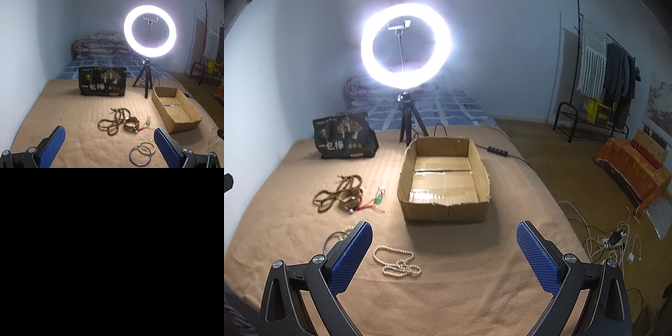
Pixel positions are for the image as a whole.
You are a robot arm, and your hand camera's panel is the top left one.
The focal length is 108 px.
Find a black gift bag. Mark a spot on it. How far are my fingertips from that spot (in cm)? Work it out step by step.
Where the fingertips would meet: pixel (108, 125), depth ≈ 13.1 cm
Black gift bag: pixel (102, 82), depth ≈ 52.5 cm
Ahead = object depth − fingertip depth = 52.5 − 13.1 = 39.4 cm
Right of the fingertips ≈ -2.9 cm
Down from the fingertips ≈ -10.8 cm
Straight-line distance = √(ahead² + right² + down²) = √(39.4² + (-2.9)² + (-10.8)²) = 41.0 cm
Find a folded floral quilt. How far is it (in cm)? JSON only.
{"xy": [99, 44], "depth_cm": 113.3}
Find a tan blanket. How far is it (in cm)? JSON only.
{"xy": [80, 161], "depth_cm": 27.0}
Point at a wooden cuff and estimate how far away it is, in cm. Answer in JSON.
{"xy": [131, 124], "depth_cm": 39.7}
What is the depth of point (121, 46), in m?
1.16
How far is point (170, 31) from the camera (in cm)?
38.1
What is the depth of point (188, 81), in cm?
154.2
